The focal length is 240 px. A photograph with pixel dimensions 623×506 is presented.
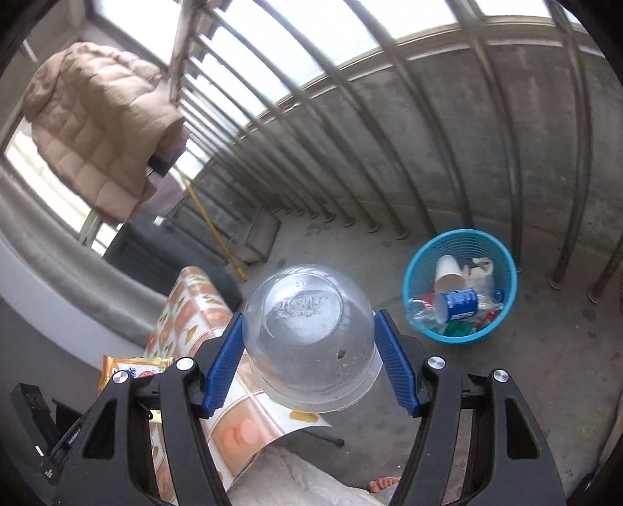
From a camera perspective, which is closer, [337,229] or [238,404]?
[238,404]

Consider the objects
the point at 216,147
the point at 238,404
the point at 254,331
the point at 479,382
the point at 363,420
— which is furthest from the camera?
the point at 216,147

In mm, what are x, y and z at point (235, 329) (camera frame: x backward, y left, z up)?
(-105, 34, -34)

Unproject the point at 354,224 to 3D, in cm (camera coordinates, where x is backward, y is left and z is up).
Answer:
(-106.1, -20.2, 15.0)

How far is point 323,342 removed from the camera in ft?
0.342

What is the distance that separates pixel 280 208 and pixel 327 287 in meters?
1.571

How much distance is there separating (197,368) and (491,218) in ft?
2.708

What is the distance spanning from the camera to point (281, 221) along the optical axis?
5.111ft

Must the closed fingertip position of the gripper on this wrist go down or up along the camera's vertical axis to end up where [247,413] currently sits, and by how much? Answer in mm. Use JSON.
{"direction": "down", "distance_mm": 149}

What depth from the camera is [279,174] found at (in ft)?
3.811

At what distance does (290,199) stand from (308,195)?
300 millimetres

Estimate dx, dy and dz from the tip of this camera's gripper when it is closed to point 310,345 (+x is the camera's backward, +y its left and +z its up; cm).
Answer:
(2.5, 0.0, -0.4)

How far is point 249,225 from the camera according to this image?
1.527m

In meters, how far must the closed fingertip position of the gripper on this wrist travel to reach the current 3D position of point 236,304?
1.282

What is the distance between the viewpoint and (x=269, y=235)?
1.443 metres

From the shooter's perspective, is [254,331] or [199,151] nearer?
[254,331]

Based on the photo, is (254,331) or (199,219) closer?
(254,331)

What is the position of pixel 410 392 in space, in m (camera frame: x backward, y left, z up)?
(-0.064, -0.033, -0.044)

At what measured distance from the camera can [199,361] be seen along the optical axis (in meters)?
0.079

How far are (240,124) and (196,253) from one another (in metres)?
0.693

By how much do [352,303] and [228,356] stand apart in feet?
0.207

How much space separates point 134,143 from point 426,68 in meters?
0.858

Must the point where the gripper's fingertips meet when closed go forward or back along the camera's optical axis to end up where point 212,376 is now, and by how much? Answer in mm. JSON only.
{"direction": "back", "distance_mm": 57}

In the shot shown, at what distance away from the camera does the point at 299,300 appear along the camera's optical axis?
11.6 cm

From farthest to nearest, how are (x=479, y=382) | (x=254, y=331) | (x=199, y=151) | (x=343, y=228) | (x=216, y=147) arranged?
(x=199, y=151) > (x=216, y=147) > (x=343, y=228) > (x=254, y=331) > (x=479, y=382)

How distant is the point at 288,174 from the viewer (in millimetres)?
1027

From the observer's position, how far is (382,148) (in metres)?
0.505
